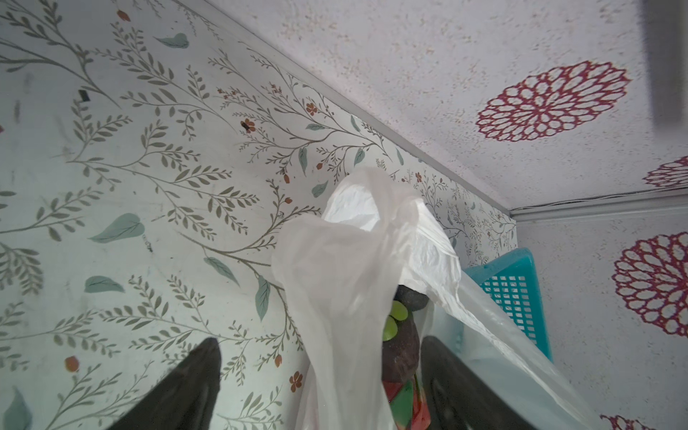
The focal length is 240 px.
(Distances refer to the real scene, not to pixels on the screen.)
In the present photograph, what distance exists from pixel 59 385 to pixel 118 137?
167 mm

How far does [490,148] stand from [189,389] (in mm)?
576

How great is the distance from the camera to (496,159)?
1.672 feet

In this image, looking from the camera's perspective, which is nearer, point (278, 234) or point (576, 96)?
point (278, 234)

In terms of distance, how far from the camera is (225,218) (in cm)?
23.0

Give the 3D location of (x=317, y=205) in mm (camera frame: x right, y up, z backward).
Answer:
(-10, 10, -294)

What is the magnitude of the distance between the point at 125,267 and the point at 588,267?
3.131 ft

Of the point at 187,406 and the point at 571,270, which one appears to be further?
the point at 571,270

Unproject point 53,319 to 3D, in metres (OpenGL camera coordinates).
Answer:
(-0.181, -0.066, -0.159)

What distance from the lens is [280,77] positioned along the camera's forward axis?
0.286m

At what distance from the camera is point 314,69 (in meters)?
0.335

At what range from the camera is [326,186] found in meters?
0.305

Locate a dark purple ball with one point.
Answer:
[400, 346]

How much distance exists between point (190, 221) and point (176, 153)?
2.28 inches

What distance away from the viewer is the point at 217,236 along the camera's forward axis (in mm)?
224

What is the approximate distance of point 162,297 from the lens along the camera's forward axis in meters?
0.194

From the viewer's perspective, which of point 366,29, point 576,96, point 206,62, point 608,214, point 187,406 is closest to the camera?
point 187,406

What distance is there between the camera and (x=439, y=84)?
0.344 metres
